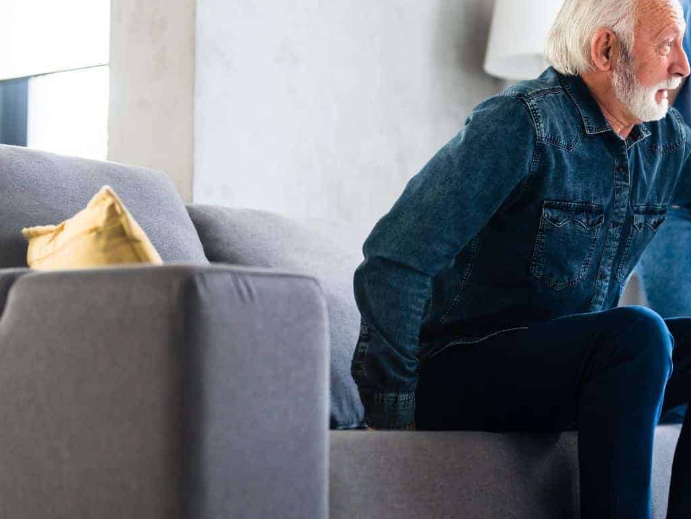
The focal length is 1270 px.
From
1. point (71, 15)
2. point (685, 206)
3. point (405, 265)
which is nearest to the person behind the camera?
point (405, 265)

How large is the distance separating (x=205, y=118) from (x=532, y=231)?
1.63 m

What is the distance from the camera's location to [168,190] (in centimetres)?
225

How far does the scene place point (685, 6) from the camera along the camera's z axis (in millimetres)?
2291

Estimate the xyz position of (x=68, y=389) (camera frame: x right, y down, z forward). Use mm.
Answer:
(-279, 132, 1308)

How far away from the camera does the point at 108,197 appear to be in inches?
65.6

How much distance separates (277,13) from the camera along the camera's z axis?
11.8 ft

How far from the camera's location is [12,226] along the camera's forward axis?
6.05 ft

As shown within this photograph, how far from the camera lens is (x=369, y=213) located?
13.1 feet

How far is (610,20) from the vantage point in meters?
1.91

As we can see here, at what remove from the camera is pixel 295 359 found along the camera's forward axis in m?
1.33

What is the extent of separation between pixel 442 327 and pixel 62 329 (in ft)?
2.37

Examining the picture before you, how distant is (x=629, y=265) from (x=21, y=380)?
3.35 feet

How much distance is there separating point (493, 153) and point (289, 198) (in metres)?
1.90

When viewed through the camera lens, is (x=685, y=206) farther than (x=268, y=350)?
Yes

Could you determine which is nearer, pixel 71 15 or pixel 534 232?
pixel 534 232

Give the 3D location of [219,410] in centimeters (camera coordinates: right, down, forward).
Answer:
(-12, 15, 125)

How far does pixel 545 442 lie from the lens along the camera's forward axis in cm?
189

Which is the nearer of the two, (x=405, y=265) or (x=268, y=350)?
(x=268, y=350)

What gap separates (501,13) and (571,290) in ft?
8.48

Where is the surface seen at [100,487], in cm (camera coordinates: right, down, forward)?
(-24, 23, 128)

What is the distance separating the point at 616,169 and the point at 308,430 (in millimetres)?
780

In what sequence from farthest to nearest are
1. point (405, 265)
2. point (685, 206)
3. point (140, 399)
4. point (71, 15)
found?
point (71, 15)
point (685, 206)
point (405, 265)
point (140, 399)
